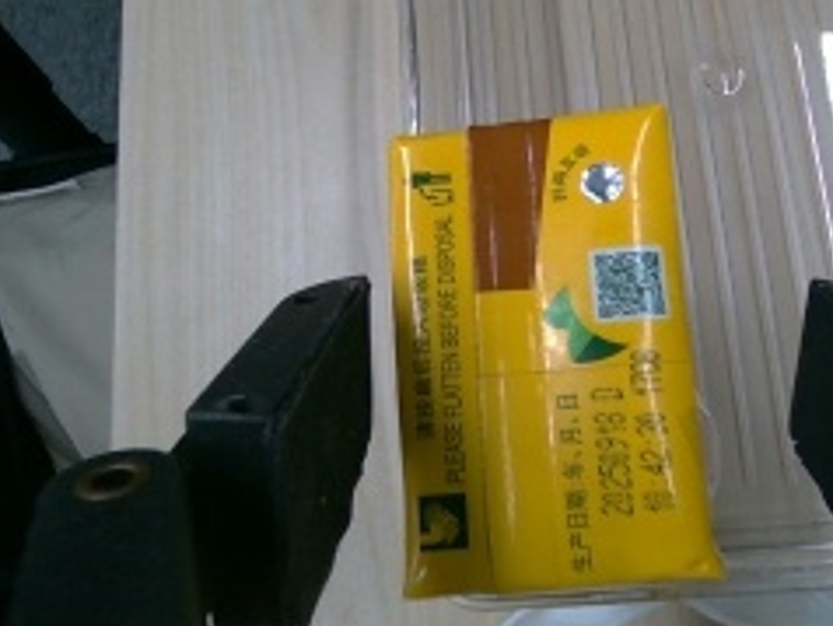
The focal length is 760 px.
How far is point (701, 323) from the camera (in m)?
0.211
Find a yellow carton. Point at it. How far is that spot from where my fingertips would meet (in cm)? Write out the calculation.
Where the fingertips would meet: pixel (570, 317), depth: about 11.2 cm
Yellow carton: pixel (554, 480), depth: about 9.5 cm
Ahead = object depth - fingertip depth = 9.5 - 11.2 = -1.7 cm
Right of the fingertips: about -0.3 cm
Down from the fingertips: about 2.0 cm
Total distance = sqrt(ahead^2 + right^2 + down^2) = sqrt((-1.7)^2 + (-0.3)^2 + 2.0^2) = 2.6 cm
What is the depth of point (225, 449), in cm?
6.6
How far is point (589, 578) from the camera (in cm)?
9.3
